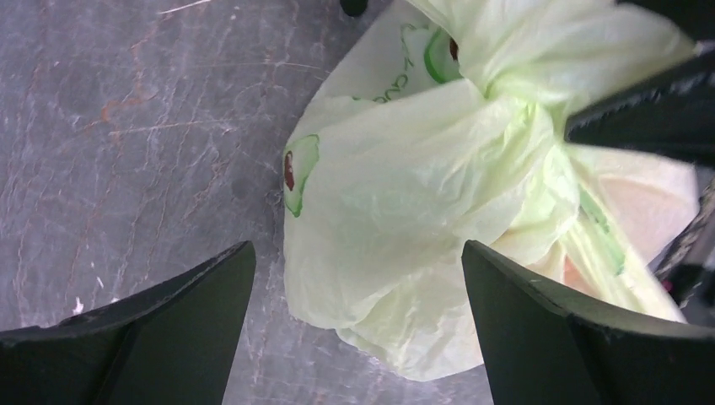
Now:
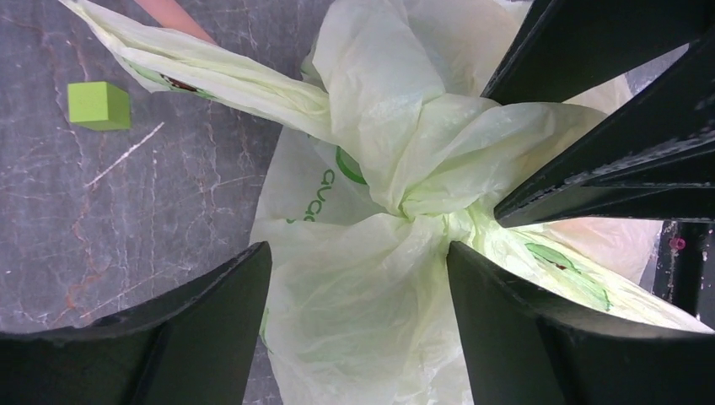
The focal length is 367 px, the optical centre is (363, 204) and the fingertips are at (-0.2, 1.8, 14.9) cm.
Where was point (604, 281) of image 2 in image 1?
[625, 248]
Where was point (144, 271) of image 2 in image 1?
[185, 114]
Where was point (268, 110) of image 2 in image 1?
out of view
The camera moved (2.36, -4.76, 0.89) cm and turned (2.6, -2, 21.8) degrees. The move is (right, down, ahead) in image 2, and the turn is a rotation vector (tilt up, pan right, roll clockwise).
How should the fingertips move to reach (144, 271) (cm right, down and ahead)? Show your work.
Match in image 1: (185, 114)
Lens distortion: small
Without the rotation = (185, 114) rotated by (-2.6, 2, -21.8) degrees = (184, 201)
Parallax in y = 201 - 271 = -70 px
Pixels from centre = 201 - 204 = -3 px
Depth = (focal length * move down - pixels from centre * move ahead) / parallax = (367 * (-4.76) - (-3) * 0.89) / (-70) = (-1746.92 - (-2.67)) / (-70) = -1744.25 / (-70) = 24.9 cm
Right of the camera ≈ -15.0 cm
Down from the camera ≈ 4.6 cm
From the fingertips = (right, down, depth) - fingertips = (-15.0, 4.6, 24.9) - (-0.2, 1.8, 14.9) = (-14.8, 2.8, 10.0) cm
Between the fingers? no
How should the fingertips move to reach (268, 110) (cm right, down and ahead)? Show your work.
Match in image 1: out of view, so can't triangulate
Estimated depth ≈ 15.5 cm
Right of the camera = (x - centre x) * depth / focal length = (268 - 363) * 15.5 / 367 = -4.0 cm
Down from the camera = (y - centre y) * depth / focal length = (110 - 204) * 15.5 / 367 = -4.0 cm
From the fingertips = (right, down, depth) - fingertips = (-4.0, -4.0, 15.5) - (-0.2, 1.8, 14.9) = (-3.8, -5.8, 0.6) cm
Between the fingers? no
